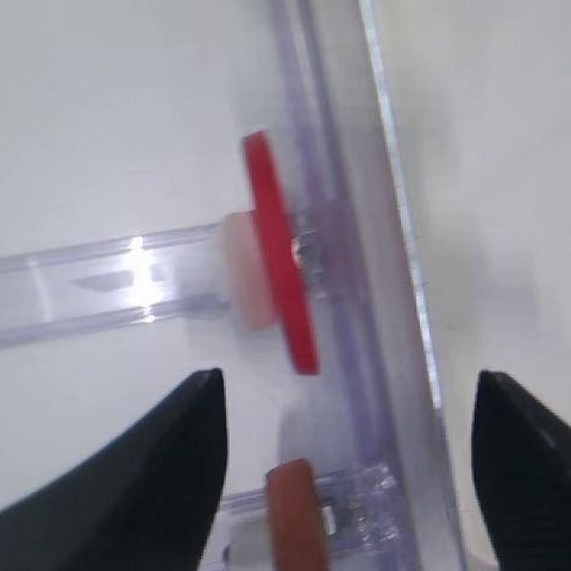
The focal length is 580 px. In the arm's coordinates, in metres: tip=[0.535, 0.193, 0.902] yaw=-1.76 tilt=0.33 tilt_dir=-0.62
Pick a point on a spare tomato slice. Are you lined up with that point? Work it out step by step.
Spare tomato slice: pixel (280, 286)
Where the gripper would land: (325, 342)
Gap right in the picture ≈ -0.013 m
Gap up in the picture ≈ 0.018 m
Picture right, in the arm's axes = (cos(yaw), sin(yaw)) = (cos(-1.76), sin(-1.76)) = (-0.188, -0.982)
Picture up, in the arm's axes = (-sin(yaw), cos(yaw)) = (0.982, -0.188)
Move = gap right × picture right + gap up × picture up = -0.013 × (-0.188, -0.982) + 0.018 × (0.982, -0.188) = (0.020, 0.009) m
Target = tip + move = (0.535, 0.193) + (0.020, 0.009) = (0.555, 0.202) m
Distance to move = √(0.020² + 0.009²) = 0.022 m
Lined up (within 0.02 m)? 0.022 ≥ 0.02, so no
